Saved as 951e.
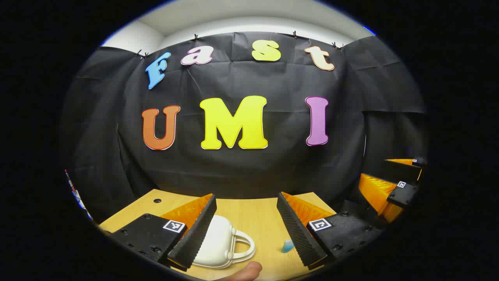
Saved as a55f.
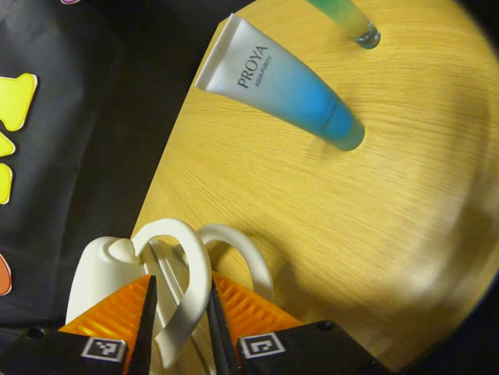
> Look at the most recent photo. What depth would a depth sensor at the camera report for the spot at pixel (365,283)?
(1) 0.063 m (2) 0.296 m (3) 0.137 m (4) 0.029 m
(3) 0.137 m
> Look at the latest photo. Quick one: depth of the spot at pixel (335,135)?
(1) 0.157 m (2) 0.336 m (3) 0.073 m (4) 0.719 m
(1) 0.157 m
